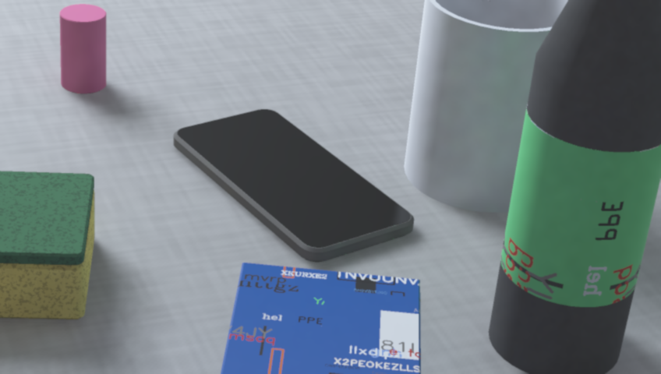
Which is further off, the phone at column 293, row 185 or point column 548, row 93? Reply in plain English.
That's the phone at column 293, row 185.
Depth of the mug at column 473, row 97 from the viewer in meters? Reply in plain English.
Around 0.698 m.
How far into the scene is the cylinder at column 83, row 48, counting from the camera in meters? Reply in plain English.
Its depth is about 0.793 m.
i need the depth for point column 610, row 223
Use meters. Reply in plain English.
Estimated at 0.567 m.
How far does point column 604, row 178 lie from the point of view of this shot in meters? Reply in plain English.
0.556 m or so.
